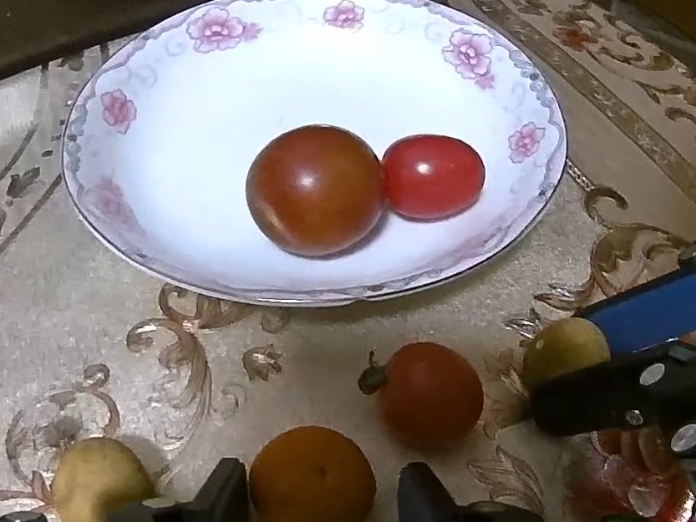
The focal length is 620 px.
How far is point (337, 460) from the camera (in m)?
0.146
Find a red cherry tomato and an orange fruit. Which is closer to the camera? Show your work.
Red cherry tomato: pixel (433, 175), depth: about 19.3 cm
Orange fruit: pixel (312, 489), depth: about 14.2 cm
Comparison: 14.2 < 19.3
Closer: orange fruit
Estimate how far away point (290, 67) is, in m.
0.259
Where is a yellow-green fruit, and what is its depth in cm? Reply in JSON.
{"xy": [565, 349], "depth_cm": 16.5}
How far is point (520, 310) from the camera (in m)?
0.198
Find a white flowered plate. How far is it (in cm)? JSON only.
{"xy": [168, 144], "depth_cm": 23.2}
